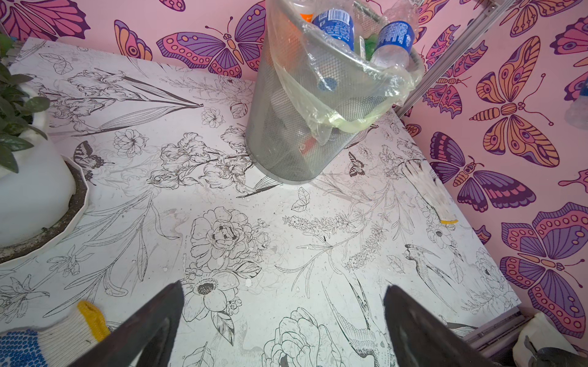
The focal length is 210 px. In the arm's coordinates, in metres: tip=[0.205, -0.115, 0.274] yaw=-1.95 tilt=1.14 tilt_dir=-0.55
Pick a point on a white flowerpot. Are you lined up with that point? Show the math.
White flowerpot: at (52, 190)
Spot straight below the gripper: (218, 329)
Offset right in the picture: about -0.239 m
Offset up in the picture: about 0.131 m
Picture right, in the arm's axes = (cos(yaw), sin(yaw)) = (cos(-1.95), sin(-1.95)) = (-0.370, -0.929)
Picture up, in the arm's axes = (-sin(yaw), cos(yaw)) = (0.929, -0.370)
Move = offset right * picture right + offset up * picture up = -0.239 * (-0.370, -0.929) + 0.131 * (0.929, -0.370) = (0.210, 0.174) m
Goal = tip + move = (0.205, -0.115) + (0.210, 0.174) = (0.415, 0.059) m
Distance to move = sqrt(0.210^2 + 0.174^2) = 0.273 m
Lined up (within 0.02 m)? 0.273 >= 0.02, so no
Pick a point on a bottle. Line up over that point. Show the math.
Bottle: at (399, 22)
Spot straight below the gripper: (218, 329)
Offset right in the picture: about 0.168 m
Offset up in the picture: about 0.353 m
Picture right, in the arm's axes = (cos(yaw), sin(yaw)) = (cos(-1.95), sin(-1.95)) = (-0.370, -0.929)
Picture up, in the arm's axes = (-sin(yaw), cos(yaw)) = (0.929, -0.370)
Move = offset right * picture right + offset up * picture up = 0.168 * (-0.370, -0.929) + 0.353 * (0.929, -0.370) = (0.266, -0.287) m
Goal = tip + move = (0.205, -0.115) + (0.266, -0.287) = (0.471, -0.402) m
Distance to move = sqrt(0.266^2 + (-0.287)^2) = 0.391 m
Lined up before the move (within 0.02 m)? 0.391 >= 0.02, so no
